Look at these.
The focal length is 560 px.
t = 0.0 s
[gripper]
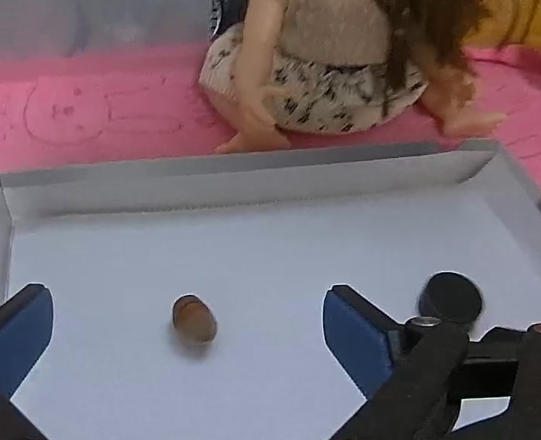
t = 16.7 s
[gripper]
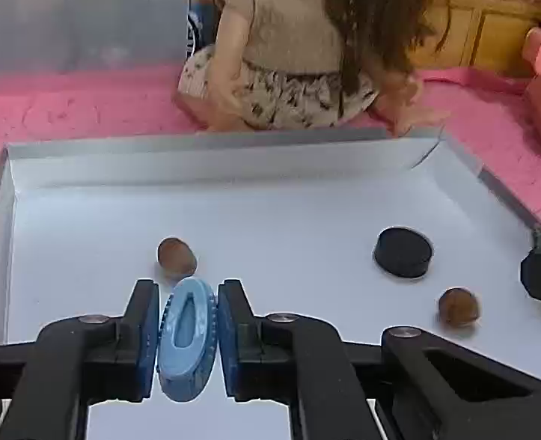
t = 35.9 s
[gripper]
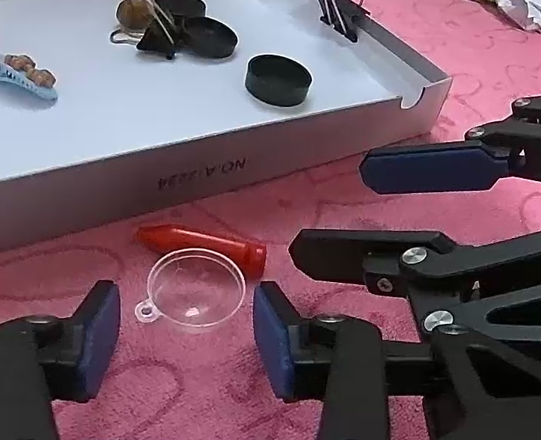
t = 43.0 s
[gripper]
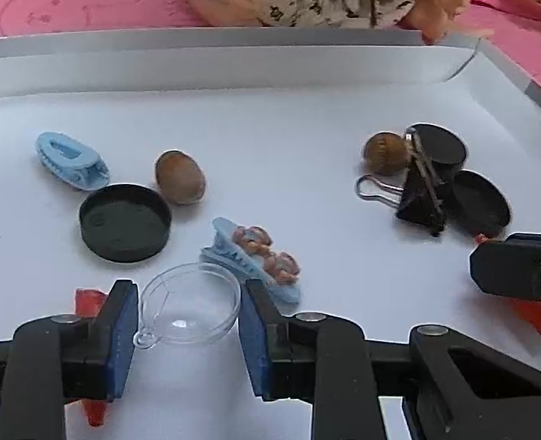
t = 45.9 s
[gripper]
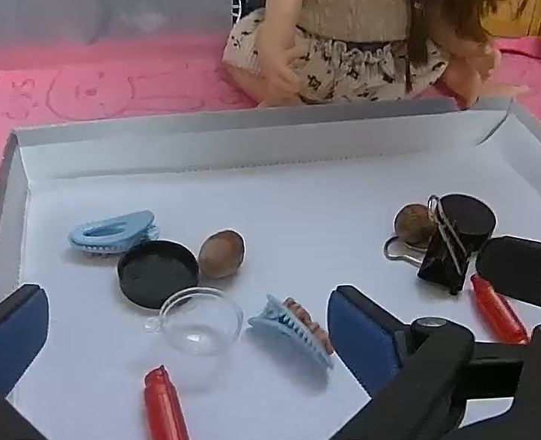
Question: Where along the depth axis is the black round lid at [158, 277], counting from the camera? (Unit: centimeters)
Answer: approximately 22.6 centimeters

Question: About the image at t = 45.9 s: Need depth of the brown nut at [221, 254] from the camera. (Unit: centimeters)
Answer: approximately 22.7 centimeters

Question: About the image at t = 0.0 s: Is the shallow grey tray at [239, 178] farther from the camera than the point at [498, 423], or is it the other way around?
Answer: the shallow grey tray at [239, 178]

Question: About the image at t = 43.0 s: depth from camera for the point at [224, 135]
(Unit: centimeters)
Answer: approximately 25.0 centimeters

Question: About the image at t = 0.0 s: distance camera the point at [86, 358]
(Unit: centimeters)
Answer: approximately 22.7 centimeters

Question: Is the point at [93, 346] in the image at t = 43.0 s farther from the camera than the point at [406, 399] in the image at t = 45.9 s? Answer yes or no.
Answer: yes

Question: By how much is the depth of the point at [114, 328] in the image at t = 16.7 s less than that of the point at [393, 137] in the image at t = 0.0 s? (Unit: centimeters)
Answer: 27.8 centimeters

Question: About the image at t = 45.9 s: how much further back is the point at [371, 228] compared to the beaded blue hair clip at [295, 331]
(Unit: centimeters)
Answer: approximately 6.6 centimeters

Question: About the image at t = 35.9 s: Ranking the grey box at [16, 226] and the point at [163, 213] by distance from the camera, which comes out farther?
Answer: the point at [163, 213]

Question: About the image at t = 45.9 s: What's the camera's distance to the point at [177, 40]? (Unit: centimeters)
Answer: approximately 40.9 centimeters

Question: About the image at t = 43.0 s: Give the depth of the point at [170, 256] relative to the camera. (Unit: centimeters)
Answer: approximately 19.5 centimeters

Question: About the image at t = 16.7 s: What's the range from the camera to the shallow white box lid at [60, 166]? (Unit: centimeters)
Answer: approximately 31.4 centimeters

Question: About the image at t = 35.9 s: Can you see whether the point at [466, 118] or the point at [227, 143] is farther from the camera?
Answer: the point at [466, 118]

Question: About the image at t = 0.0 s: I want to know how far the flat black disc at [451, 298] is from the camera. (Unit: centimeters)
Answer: approximately 26.8 centimeters

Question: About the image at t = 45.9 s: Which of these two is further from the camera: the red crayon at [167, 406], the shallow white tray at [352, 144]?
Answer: the shallow white tray

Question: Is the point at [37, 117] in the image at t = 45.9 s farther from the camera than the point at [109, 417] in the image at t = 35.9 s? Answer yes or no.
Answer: yes

